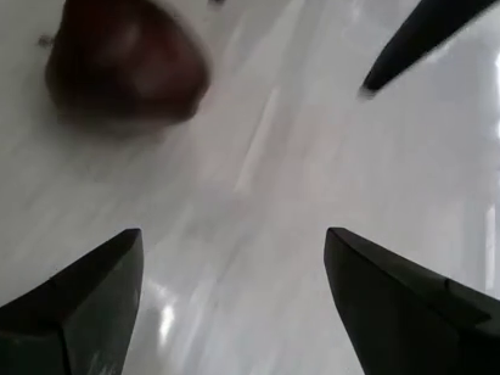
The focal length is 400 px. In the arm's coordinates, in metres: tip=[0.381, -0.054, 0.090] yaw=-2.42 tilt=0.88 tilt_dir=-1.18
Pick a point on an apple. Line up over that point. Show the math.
Apple: at (123, 62)
Spot straight below the gripper: (151, 298)
Offset right in the picture: about -0.032 m
Offset up in the picture: about 0.083 m
Picture right, in the arm's axes = (cos(yaw), sin(yaw)) = (cos(-2.42), sin(-2.42)) = (-0.751, -0.661)
Picture up, in the arm's axes = (-sin(yaw), cos(yaw)) = (0.661, -0.751)
Move = offset right * picture right + offset up * picture up = -0.032 * (-0.751, -0.661) + 0.083 * (0.661, -0.751) = (0.079, -0.041) m
Target = tip + move = (0.381, -0.054) + (0.079, -0.041) = (0.460, -0.095) m
Distance to move = sqrt(0.079^2 + (-0.041)^2) = 0.089 m
Lined up to begin with (within 0.02 m)? 0.089 >= 0.02, so no
